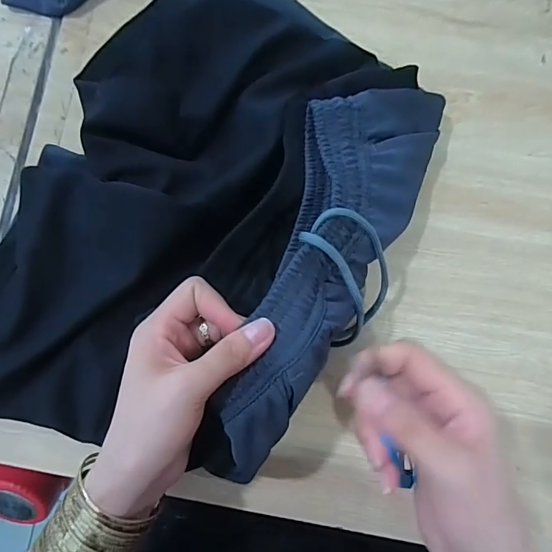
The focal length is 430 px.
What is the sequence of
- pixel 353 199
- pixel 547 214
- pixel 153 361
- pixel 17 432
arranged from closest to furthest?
1. pixel 153 361
2. pixel 353 199
3. pixel 17 432
4. pixel 547 214

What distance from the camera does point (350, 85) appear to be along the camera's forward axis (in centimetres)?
32.0

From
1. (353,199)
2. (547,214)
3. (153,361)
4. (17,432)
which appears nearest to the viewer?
(153,361)

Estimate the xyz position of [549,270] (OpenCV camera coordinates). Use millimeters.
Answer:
(219, -3, 356)

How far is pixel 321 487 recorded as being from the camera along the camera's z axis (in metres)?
0.317

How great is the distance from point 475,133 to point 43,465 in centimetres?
44.6

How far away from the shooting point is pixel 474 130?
1.246ft

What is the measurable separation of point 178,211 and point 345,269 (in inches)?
4.93

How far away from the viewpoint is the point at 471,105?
0.383 m

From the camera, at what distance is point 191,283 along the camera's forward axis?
246 mm

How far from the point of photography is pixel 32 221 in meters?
0.327

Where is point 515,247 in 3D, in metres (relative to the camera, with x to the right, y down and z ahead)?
(0.193, -0.022, 0.359)

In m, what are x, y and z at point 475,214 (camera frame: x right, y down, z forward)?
(0.163, -0.049, 0.365)

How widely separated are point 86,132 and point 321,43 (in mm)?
207

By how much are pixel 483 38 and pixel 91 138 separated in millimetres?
342

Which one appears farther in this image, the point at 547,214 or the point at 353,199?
the point at 547,214

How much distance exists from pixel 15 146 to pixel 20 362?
189 mm

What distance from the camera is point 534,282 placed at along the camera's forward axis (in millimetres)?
354

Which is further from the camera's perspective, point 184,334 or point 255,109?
point 255,109

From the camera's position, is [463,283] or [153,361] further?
[463,283]

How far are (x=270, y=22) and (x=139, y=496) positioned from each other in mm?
372

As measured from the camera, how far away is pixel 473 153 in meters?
0.376

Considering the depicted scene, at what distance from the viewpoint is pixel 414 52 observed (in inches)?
15.42
